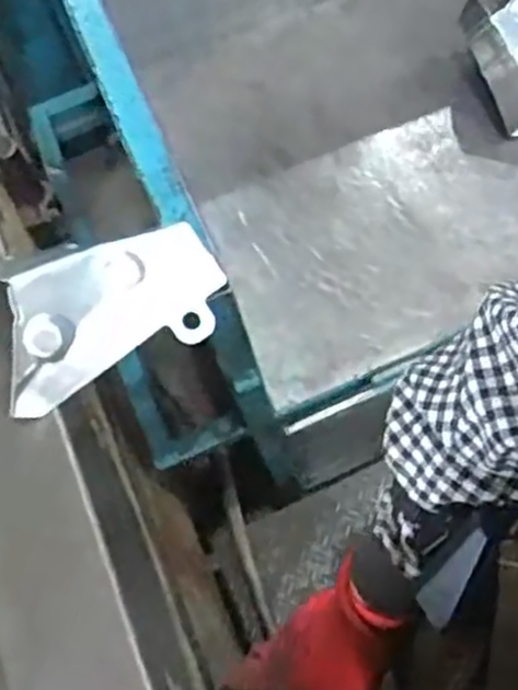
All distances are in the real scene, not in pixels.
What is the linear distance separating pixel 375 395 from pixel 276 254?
0.262m

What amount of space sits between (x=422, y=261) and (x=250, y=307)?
0.254 meters

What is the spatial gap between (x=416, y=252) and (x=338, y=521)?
47.3 cm

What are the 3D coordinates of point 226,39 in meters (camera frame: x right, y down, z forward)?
(-0.057, -0.518, 1.334)

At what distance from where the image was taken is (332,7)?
1.335 meters

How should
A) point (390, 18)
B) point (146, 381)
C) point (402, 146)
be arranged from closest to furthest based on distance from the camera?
point (146, 381)
point (402, 146)
point (390, 18)

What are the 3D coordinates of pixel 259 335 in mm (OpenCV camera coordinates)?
(1, -14, 1122)

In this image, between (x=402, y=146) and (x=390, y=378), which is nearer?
(x=390, y=378)

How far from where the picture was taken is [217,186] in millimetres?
1211

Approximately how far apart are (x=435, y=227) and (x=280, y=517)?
538 mm

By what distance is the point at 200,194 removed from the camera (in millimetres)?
1203

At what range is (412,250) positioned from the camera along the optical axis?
1.142m

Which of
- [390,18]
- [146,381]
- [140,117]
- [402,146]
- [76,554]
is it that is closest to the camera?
[76,554]

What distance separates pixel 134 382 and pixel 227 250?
24.5 cm

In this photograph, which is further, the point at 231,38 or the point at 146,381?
the point at 231,38

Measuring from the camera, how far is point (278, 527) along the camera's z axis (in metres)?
1.346

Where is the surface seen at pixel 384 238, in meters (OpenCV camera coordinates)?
(0.182, -0.154, 1.150)

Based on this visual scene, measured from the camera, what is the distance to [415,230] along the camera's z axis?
1148 millimetres

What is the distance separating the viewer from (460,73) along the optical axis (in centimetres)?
122.0

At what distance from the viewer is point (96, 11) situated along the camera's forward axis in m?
0.851

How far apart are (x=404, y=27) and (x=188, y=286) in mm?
849

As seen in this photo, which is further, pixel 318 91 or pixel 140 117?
pixel 318 91

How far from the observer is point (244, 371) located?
2.925 ft
